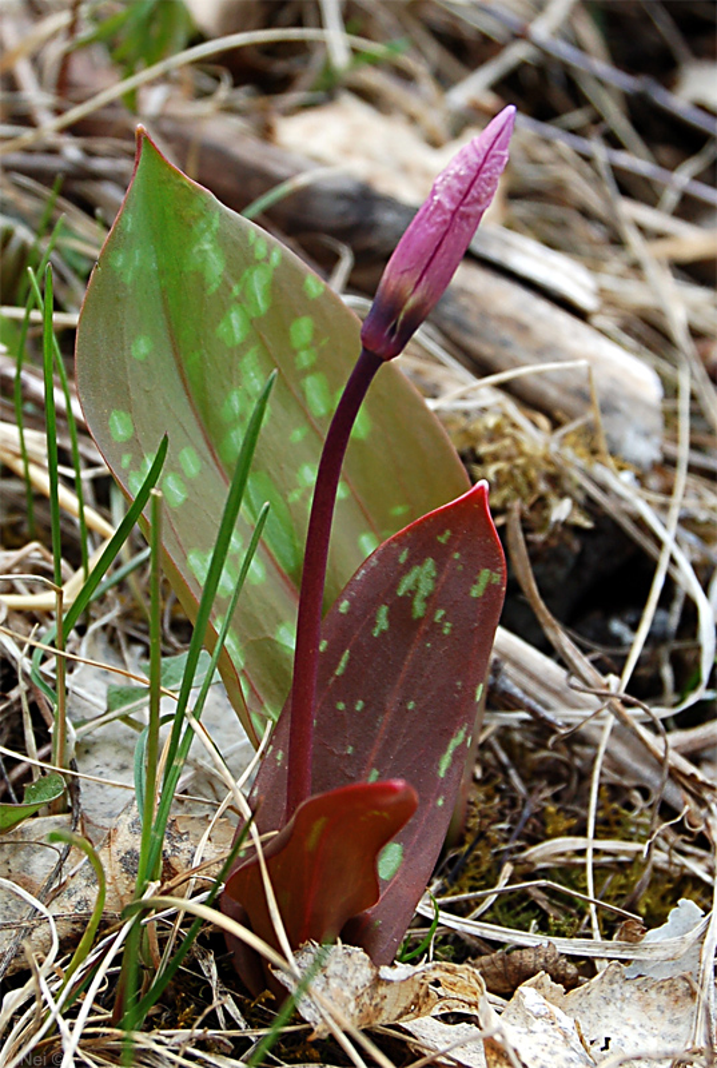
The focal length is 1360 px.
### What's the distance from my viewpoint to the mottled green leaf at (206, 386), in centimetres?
roughly 21.3 cm

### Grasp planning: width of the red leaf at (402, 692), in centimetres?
roughly 2.3 cm

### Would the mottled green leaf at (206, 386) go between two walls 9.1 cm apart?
yes

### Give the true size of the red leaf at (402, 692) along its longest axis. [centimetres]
roughly 7.0 cm

